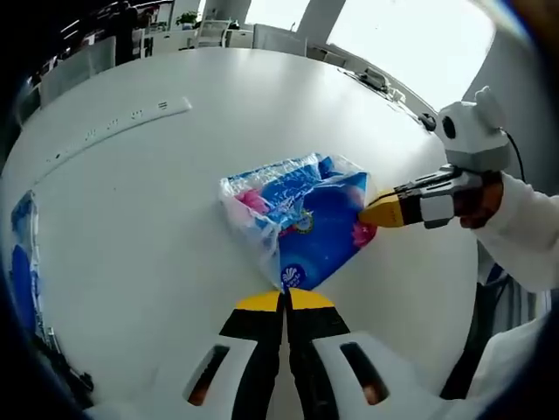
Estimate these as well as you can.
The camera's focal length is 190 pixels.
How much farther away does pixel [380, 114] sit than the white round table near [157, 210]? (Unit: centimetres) 37.5
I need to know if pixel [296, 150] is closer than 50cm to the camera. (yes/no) Yes
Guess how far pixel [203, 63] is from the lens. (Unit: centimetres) 35.2
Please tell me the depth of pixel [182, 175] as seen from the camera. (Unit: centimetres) 15.0
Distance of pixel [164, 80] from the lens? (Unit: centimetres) 25.4
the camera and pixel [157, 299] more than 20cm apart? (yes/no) No
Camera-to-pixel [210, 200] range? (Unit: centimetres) 14.6
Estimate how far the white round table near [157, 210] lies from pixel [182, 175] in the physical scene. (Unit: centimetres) 4.2
